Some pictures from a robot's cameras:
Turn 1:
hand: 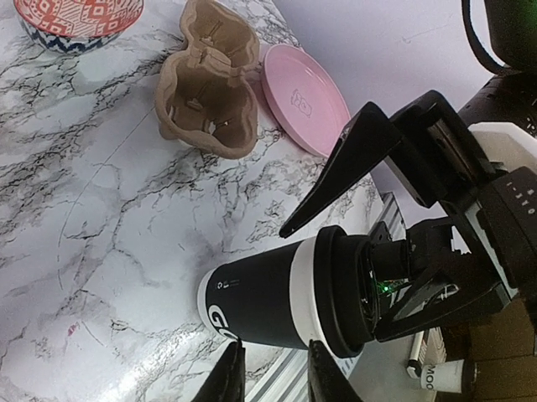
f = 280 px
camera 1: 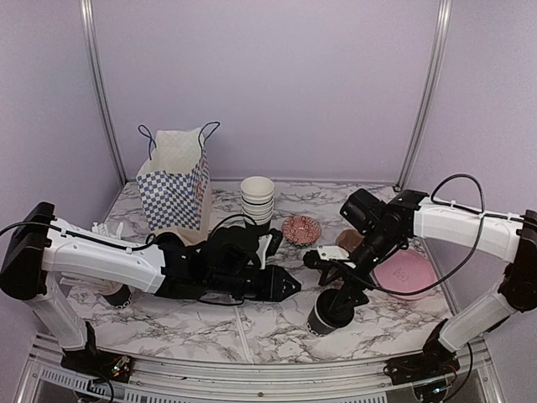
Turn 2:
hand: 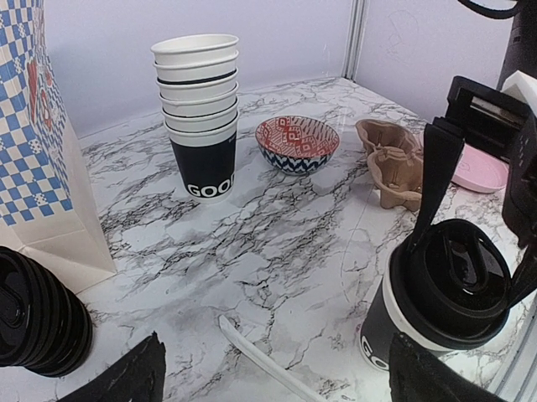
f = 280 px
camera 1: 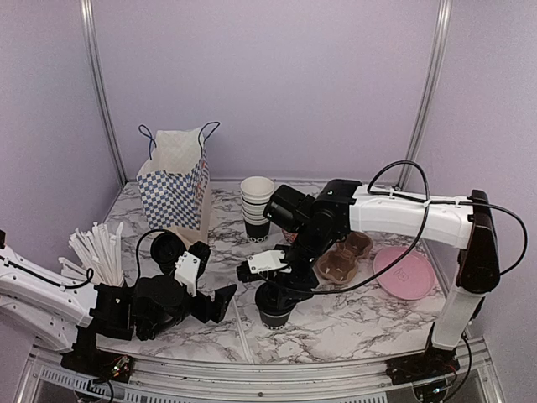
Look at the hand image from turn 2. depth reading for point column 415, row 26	583 millimeters
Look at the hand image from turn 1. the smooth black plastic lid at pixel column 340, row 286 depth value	142 millimeters
